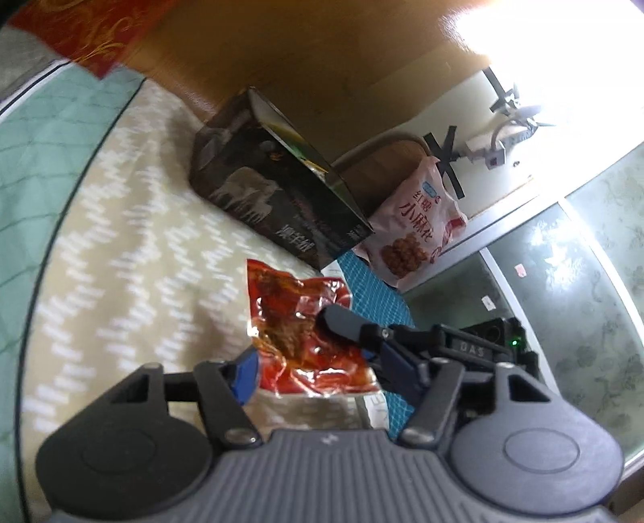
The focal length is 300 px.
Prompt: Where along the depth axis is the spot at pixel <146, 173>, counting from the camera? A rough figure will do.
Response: Approx. 18 centimetres.

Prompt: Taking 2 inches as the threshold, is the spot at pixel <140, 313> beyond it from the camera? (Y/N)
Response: Y.

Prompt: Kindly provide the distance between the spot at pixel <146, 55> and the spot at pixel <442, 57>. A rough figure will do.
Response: Approx. 41 centimetres.

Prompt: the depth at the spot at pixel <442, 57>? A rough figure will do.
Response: Approx. 33 centimetres.

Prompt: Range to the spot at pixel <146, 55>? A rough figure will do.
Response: Approx. 24 centimetres.

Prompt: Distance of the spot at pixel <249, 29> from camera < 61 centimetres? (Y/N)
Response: Y.

